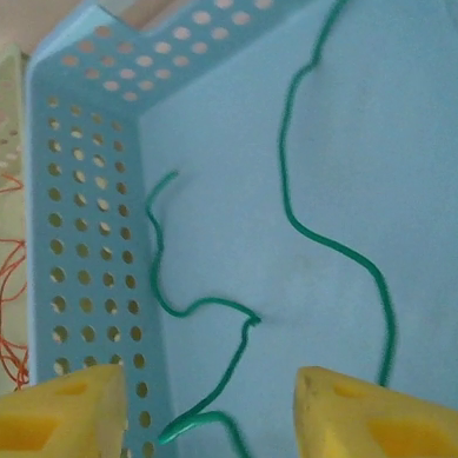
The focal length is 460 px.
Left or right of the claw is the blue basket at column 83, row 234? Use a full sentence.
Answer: Relative to the end effector, the blue basket at column 83, row 234 falls on the left.
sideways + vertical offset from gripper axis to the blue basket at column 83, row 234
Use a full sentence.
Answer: In the gripper's frame, pointing the fingers straight at the blue basket at column 83, row 234 calls for a shift of 68 millimeters left and 45 millimeters down.
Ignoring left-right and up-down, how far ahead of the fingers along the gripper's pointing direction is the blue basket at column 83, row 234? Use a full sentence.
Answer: In the gripper's forward direction, the gap from the tips to the blue basket at column 83, row 234 measures 150 millimeters.
